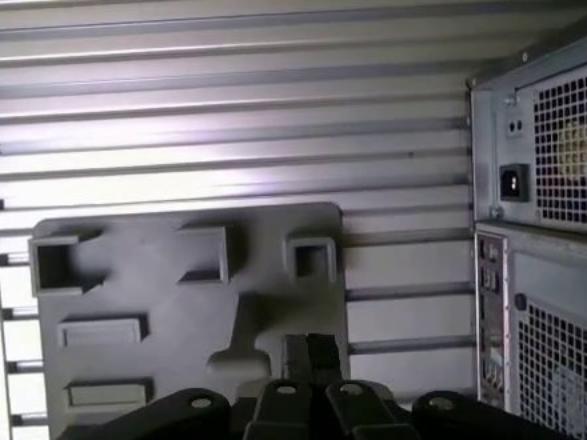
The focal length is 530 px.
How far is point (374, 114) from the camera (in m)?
0.37
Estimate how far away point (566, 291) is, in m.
0.26
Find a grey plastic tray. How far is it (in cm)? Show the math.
Location: (160, 304)
Endpoints: (41, 330), (345, 311)
Size in pixels = √((345 − 41)² + (330 − 311)²) = 305 px
Real size ≈ 21.6 cm
Distance = focal length × real size / size in pixels = 530 × 21.6 / 305 = 37.5 cm
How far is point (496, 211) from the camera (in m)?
0.36
